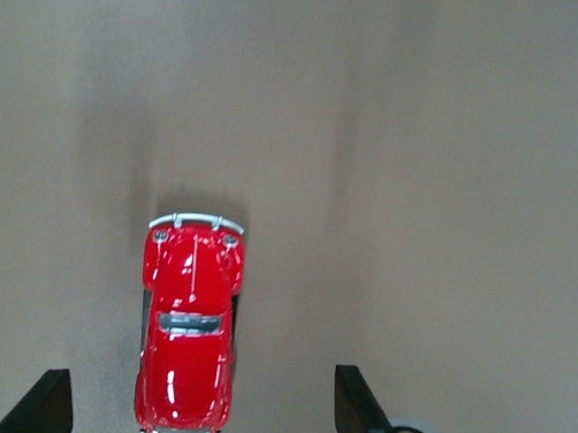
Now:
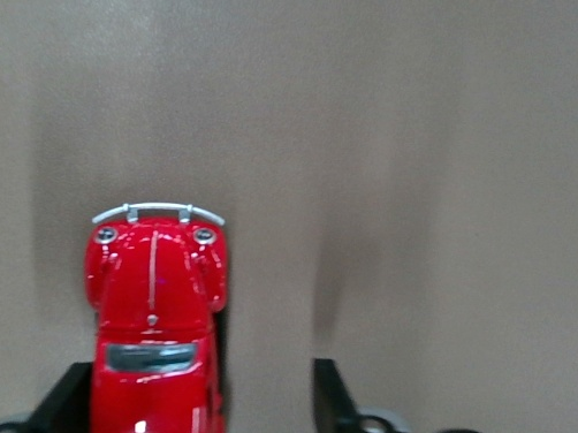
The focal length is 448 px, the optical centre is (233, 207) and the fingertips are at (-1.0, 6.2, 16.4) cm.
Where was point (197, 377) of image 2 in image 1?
[221, 340]
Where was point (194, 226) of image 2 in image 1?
[222, 232]
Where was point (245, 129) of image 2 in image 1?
[261, 144]
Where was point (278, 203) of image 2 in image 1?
[286, 207]
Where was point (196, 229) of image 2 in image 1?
[224, 235]
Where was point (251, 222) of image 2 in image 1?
[265, 222]
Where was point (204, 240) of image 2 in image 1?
[230, 243]
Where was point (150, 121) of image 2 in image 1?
[181, 135]
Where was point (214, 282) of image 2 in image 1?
[235, 274]
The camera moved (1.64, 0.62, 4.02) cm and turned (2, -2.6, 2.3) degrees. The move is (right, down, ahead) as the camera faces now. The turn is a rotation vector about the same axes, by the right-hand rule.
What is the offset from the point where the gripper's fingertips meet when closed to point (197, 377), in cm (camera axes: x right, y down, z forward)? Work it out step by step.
Match in image 1: (221, 340)
Lens distortion: small
Without the rotation = (221, 340) rotated by (-2, 2.6, -2.3) degrees = (247, 357)
Parallax in x = 247 - 197 = 50 px
Pixels from centre = 247 - 233 = 14 px
Depth = (focal length * move right - pixels from centre * move ahead) / parallax = (448 * 1.64 - 14 * 4.02) / 50 = (734.72 - 56.28) / 50 = 678.44 / 50 = 13.6 cm
Right of the camera = (x - centre x) * depth / focal length = (197 - 233) * 13.6 / 448 = -1.1 cm
Down from the camera = (y - centre y) * depth / focal length = (377 - 207) * 13.6 / 448 = 5.2 cm
From the fingertips = (right, down, depth) - fingertips = (-1.1, 5.2, 13.6) - (-1.0, 6.2, 16.4) = (-0.1, -1.0, -2.8) cm
Between the fingers? maybe
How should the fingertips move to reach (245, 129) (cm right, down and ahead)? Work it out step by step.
Match in image 1: (261, 144)
Lens distortion: small
Without the rotation = (261, 144) rotated by (-2, 2.6, -2.3) degrees = (279, 158)
Parallax in x = 279 - 245 = 34 px
Pixels from centre = 279 - 233 = 46 px
Depth = (focal length * move right - pixels from centre * move ahead) / parallax = (448 * 1.64 - 46 * 4.02) / 34 = (734.72 - 184.92) / 34 = 549.8 / 34 = 16.2 cm
Right of the camera = (x - centre x) * depth / focal length = (245 - 233) * 16.2 / 448 = 0.4 cm
Down from the camera = (y - centre y) * depth / focal length = (129 - 207) * 16.2 / 448 = -2.8 cm
From the fingertips = (right, down, depth) - fingertips = (0.4, -2.8, 16.2) - (-1.0, 6.2, 16.4) = (1.4, -9.0, -0.2) cm
Between the fingers? no
